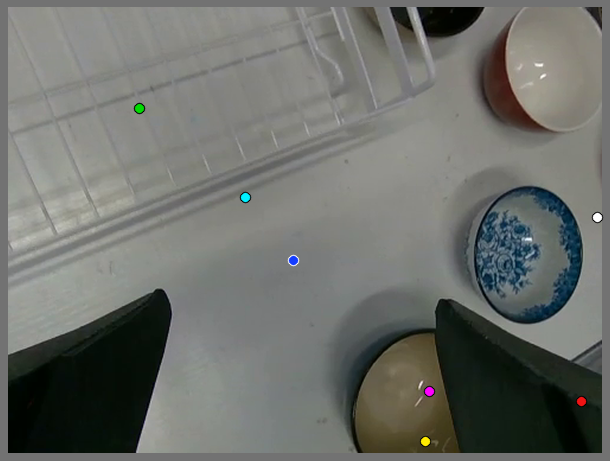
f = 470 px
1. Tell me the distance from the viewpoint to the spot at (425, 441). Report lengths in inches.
14.9 in
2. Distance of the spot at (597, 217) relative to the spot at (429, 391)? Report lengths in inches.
10.8 in
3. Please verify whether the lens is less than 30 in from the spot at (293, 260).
Yes
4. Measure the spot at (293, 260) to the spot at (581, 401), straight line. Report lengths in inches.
12.7 in
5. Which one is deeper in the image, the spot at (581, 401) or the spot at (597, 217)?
The spot at (597, 217)
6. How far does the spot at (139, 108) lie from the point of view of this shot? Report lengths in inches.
13.9 in
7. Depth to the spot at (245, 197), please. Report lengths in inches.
14.8 in
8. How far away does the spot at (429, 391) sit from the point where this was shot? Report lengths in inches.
15.9 in
